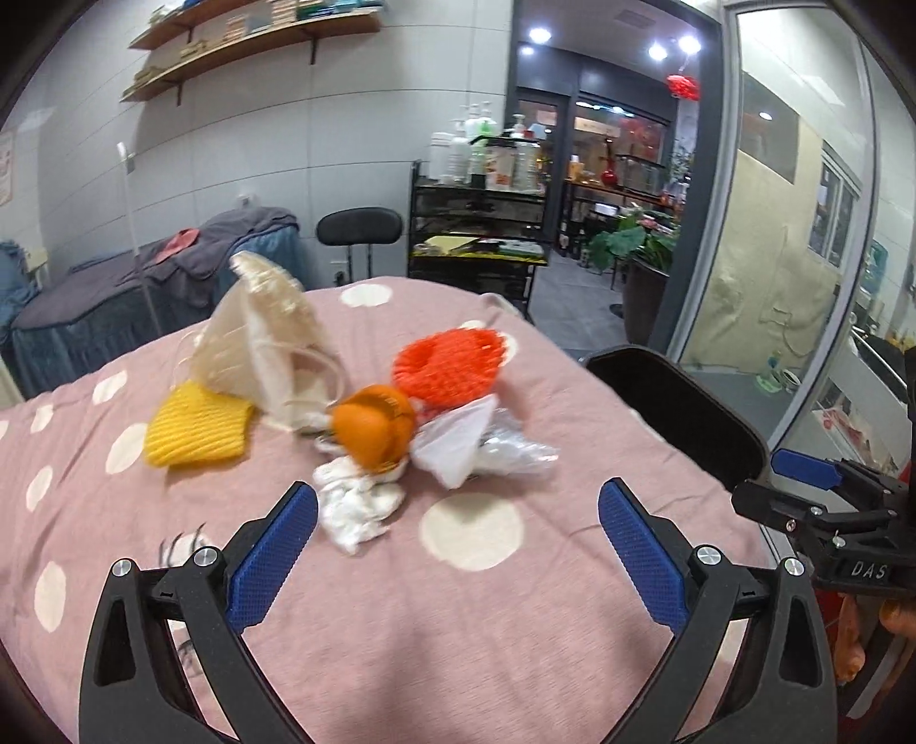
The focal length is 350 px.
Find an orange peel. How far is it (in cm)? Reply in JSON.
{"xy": [374, 427], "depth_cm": 22.6}
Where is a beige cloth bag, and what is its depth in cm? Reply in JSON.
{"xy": [257, 338], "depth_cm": 21.7}
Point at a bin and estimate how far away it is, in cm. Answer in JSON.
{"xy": [687, 412], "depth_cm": 46.7}
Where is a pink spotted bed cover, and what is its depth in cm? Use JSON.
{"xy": [458, 618], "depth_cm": 15.2}
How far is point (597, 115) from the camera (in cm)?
320.0
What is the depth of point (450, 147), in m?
0.82
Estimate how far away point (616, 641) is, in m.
0.12
